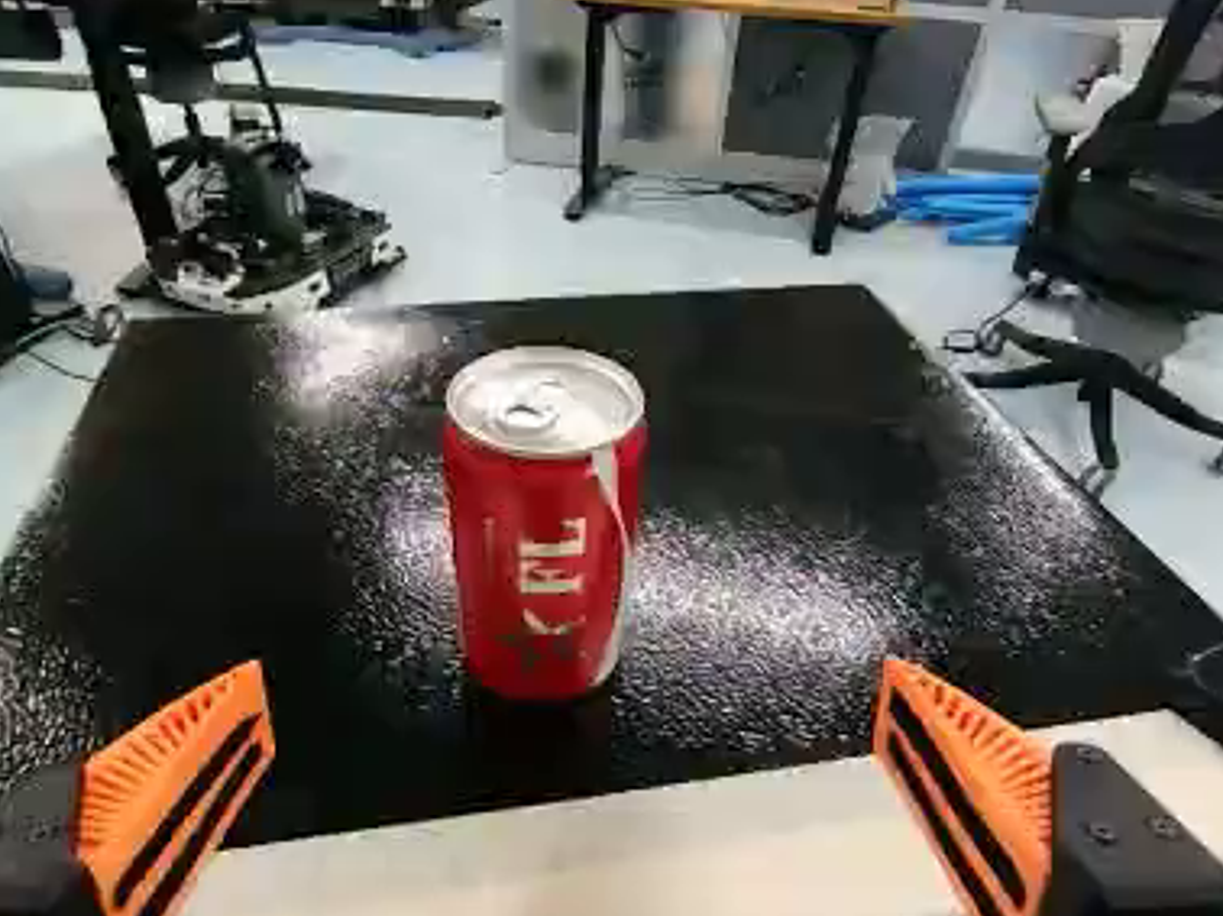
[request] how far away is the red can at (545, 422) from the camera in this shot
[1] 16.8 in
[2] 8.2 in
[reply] [2] 8.2 in
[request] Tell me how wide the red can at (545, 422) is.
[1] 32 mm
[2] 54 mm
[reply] [2] 54 mm
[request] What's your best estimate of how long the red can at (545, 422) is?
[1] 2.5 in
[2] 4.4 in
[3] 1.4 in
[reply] [2] 4.4 in
